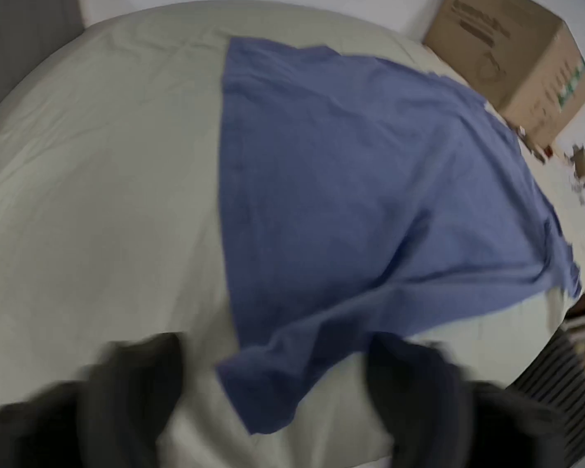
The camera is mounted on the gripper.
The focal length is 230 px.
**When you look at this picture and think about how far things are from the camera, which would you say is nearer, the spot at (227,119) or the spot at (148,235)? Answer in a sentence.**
The spot at (148,235) sits closer.

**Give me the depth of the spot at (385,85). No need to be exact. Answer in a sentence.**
That's 0.30 meters.

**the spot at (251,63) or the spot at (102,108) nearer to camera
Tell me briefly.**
Should be the spot at (102,108).

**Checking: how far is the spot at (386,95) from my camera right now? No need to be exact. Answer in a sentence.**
The camera is 0.29 meters from the spot at (386,95).

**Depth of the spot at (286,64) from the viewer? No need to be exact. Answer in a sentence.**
The spot at (286,64) sits about 0.28 meters away.

